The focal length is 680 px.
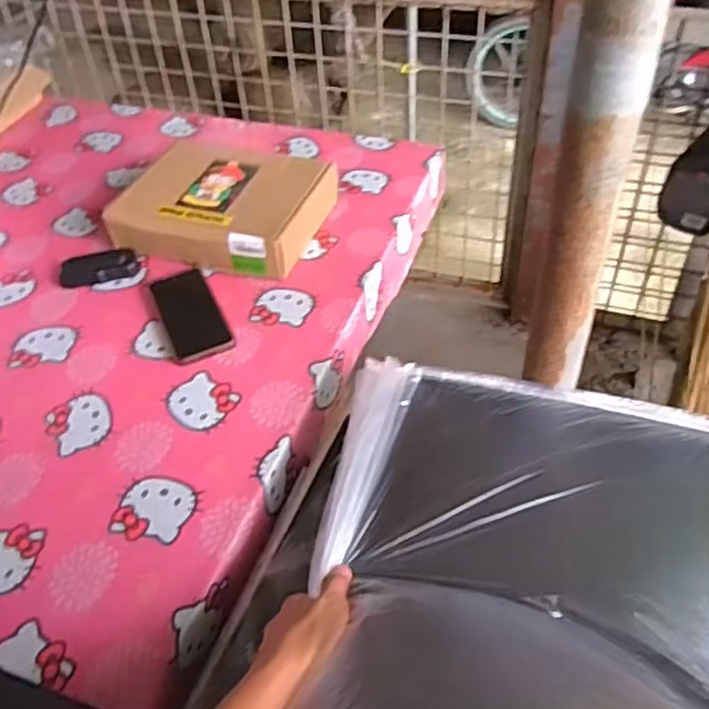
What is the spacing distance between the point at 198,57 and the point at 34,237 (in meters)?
0.503

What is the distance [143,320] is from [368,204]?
402mm

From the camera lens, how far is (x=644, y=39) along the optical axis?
478 mm

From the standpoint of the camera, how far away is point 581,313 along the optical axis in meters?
0.653

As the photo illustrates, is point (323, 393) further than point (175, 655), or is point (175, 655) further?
point (323, 393)

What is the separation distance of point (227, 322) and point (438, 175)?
1.632ft

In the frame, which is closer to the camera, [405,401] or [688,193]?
[405,401]

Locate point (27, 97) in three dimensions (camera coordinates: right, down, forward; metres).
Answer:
(-0.702, -0.552, 1.465)

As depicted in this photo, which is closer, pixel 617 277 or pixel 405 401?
pixel 405 401

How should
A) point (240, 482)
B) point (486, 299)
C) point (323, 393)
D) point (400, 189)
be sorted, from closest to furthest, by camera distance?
point (240, 482), point (323, 393), point (400, 189), point (486, 299)

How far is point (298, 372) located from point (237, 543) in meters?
0.227

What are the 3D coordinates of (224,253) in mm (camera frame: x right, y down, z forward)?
(-183, -143, 963)

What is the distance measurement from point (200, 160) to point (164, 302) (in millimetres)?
275

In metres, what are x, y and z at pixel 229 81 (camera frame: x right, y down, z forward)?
(-0.244, -0.535, 1.337)

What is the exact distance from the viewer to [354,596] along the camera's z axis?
56.7cm

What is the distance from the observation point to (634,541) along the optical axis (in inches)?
23.23

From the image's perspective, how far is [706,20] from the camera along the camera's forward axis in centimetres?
98.4

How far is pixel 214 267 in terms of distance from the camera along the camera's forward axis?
3.213 feet

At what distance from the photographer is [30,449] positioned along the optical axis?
77.7cm

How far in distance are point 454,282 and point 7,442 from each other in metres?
0.946

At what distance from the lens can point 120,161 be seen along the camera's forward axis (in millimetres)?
1259

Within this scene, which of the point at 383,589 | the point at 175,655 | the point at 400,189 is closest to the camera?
the point at 383,589

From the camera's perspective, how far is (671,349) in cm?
134.8
